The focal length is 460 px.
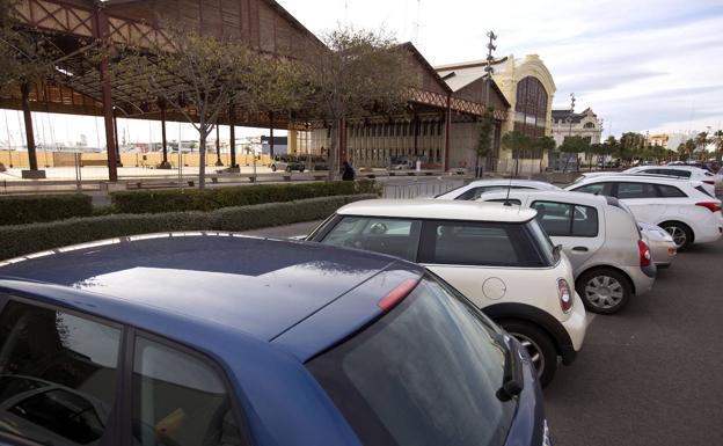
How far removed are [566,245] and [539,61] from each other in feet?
192

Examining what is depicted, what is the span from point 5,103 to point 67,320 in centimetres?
5029

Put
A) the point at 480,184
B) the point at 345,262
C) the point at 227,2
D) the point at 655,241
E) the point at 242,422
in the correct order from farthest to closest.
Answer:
the point at 227,2 > the point at 480,184 > the point at 655,241 > the point at 345,262 > the point at 242,422

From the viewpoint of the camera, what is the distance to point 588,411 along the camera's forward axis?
11.9ft

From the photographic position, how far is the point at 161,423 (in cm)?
137

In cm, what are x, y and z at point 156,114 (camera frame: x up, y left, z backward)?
(1186, 2226, -4962)

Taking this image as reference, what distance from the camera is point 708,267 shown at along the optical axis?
8.50 m

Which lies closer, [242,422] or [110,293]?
[242,422]

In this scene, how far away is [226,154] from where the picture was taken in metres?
77.7

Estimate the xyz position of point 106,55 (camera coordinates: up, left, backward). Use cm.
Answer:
(511, 776, -1385)

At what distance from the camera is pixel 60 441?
147 cm

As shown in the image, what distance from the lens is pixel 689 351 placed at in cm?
478

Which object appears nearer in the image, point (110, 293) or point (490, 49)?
point (110, 293)

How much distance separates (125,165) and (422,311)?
6501cm

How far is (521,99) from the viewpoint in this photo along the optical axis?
55375 mm

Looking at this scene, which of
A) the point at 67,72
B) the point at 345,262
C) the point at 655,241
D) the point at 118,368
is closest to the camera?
the point at 118,368

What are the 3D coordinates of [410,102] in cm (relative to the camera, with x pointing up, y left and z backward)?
(923, -377, -3491)

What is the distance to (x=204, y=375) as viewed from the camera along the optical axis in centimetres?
132

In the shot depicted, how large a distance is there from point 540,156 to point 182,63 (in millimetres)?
57716

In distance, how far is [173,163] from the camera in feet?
181

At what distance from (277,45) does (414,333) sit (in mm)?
24950

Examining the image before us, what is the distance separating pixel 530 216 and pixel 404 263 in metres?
2.24

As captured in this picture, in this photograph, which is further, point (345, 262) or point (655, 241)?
point (655, 241)
